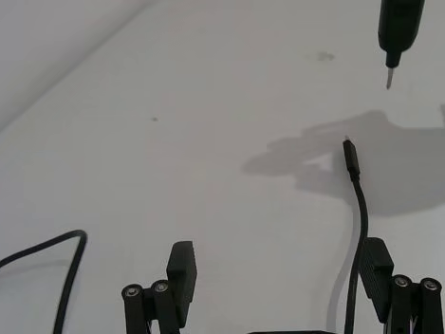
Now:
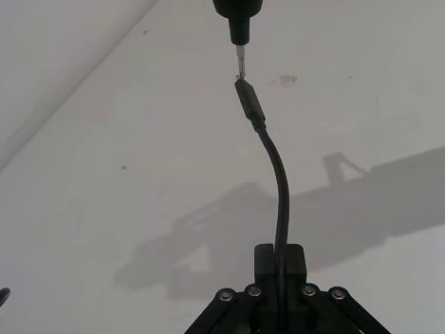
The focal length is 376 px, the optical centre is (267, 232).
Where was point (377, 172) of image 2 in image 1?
[406, 153]
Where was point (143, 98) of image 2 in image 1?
[177, 55]
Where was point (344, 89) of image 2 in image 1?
[381, 72]
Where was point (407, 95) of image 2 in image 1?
[442, 86]
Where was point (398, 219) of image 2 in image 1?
[423, 199]
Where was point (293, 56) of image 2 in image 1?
[333, 34]
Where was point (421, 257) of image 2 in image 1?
[442, 235]
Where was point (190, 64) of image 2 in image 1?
[227, 29]
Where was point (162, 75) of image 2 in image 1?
[198, 35]
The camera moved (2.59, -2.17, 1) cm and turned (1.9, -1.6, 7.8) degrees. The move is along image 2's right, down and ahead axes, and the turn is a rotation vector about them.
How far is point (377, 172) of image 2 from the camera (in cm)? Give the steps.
Match in image 1: (406, 153)
Lens distortion: small
Without the rotation = (406, 153) rotated by (-1.9, 1.6, -7.8) degrees = (406, 146)
Shift in x = 406 - 377 = 29 px
Pixels from centre = 406 - 267 = 139 px
Depth = (focal length * move right - pixels from centre * move ahead) / shift = (376 * 2.59 - 139 * 1) / 29 = (973.84 - 139) / 29 = 834.84 / 29 = 28.8 cm
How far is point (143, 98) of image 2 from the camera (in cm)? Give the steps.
Match in image 1: (177, 55)
Lens distortion: small
Without the rotation = (177, 55) rotated by (-1.9, 1.6, -7.8) degrees = (167, 84)
Shift in x = 167 - 143 = 24 px
Pixels from centre = 167 - 267 = -100 px
Depth = (focal length * move right - pixels from centre * move ahead) / shift = (376 * 2.59 - (-100) * 1) / 24 = (973.84 - (-100)) / 24 = 1073.84 / 24 = 44.7 cm
